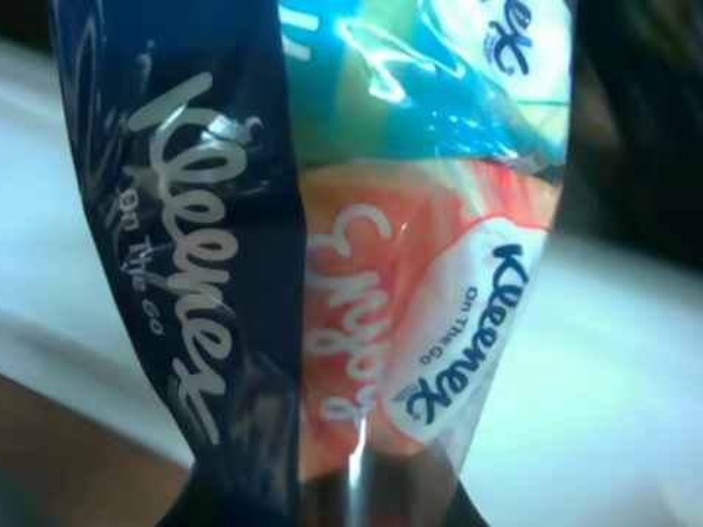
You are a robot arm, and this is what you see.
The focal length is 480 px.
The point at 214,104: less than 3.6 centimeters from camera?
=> no
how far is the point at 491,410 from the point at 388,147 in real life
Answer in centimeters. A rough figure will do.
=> 34
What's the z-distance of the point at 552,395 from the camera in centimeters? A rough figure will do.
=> 34
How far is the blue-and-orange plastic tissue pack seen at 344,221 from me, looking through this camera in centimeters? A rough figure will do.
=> 6
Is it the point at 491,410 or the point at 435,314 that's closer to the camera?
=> point at 435,314
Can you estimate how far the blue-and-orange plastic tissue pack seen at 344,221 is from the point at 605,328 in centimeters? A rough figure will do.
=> 28
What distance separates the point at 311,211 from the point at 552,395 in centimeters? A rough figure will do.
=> 32
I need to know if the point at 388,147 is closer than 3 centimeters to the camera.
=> no
